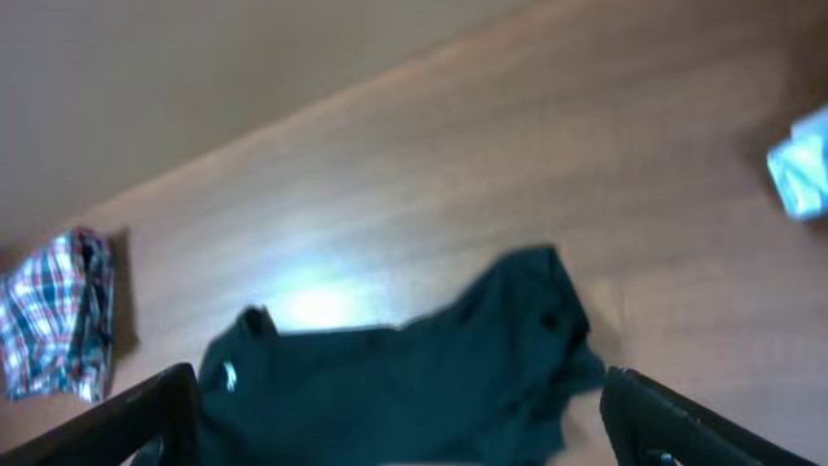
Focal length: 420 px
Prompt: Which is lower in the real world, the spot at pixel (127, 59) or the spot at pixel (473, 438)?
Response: the spot at pixel (473, 438)

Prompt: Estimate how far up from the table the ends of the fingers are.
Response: 12.1 inches

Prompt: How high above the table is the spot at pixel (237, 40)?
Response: 5.3 inches

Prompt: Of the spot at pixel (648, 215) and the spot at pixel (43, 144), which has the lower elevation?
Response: the spot at pixel (648, 215)

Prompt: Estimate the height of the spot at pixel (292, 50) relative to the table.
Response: 3.6 inches

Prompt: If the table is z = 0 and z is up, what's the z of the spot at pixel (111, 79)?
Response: 6.7 inches

